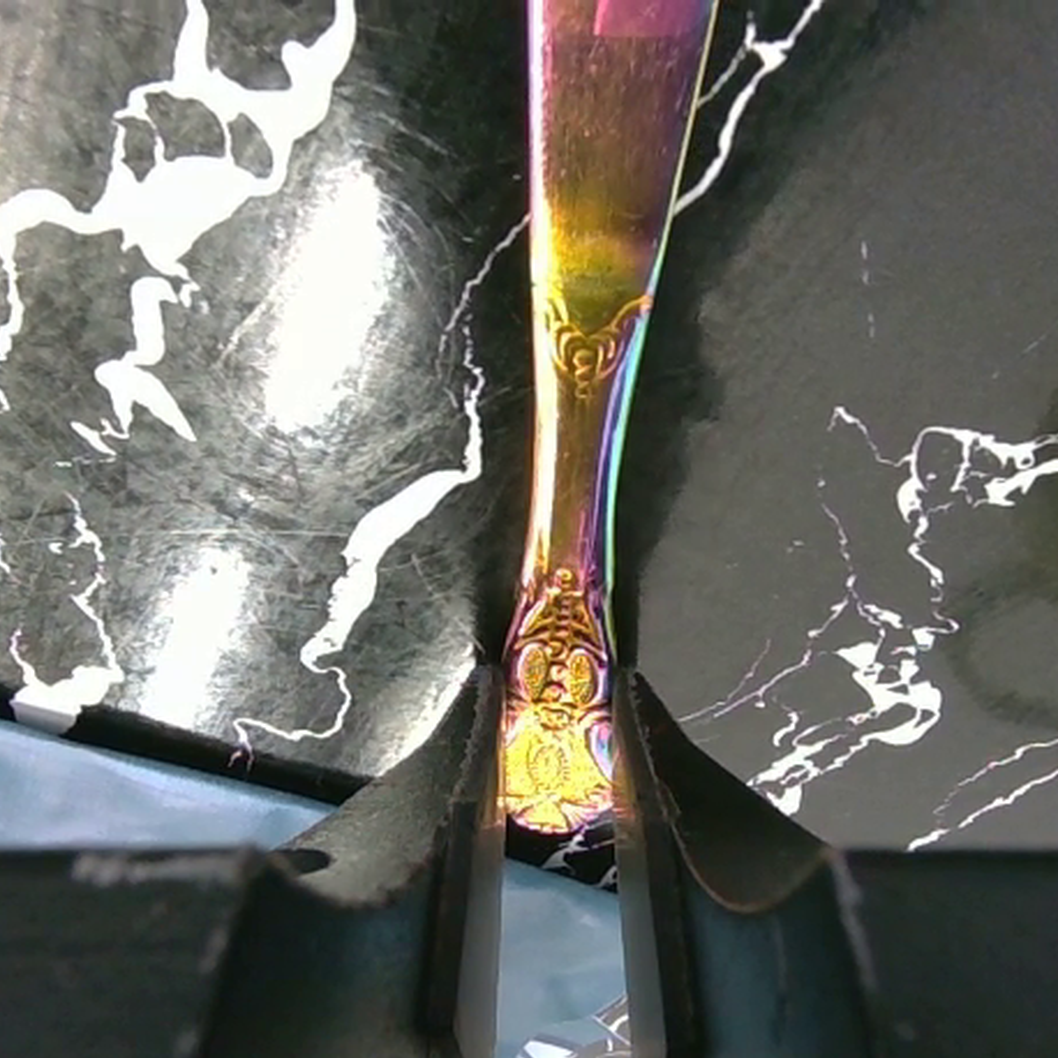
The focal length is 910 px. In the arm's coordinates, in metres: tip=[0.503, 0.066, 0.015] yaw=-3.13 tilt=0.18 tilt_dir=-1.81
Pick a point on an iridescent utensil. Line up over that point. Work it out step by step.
Iridescent utensil: at (615, 63)
Spot straight below the gripper: (559, 682)
Error right in the image ≈ 0.007 m
Error up in the image ≈ 0.092 m
Image right, in the arm's axes = (cos(yaw), sin(yaw)) = (cos(-3.13), sin(-3.13)) = (-1.000, -0.012)
Image up, in the arm's axes = (-sin(yaw), cos(yaw)) = (0.012, -1.000)
Move = error right × image right + error up × image up = 0.007 × (-1.000, -0.012) + 0.092 × (0.012, -1.000) = (-0.006, -0.092) m
Goal = tip + move = (0.503, 0.066) + (-0.006, -0.092) = (0.497, -0.026) m
Distance to move = √((-0.006)² + (-0.092)²) = 0.092 m
Lined up already (within 0.02 m)? 0.092 ≥ 0.02, so no
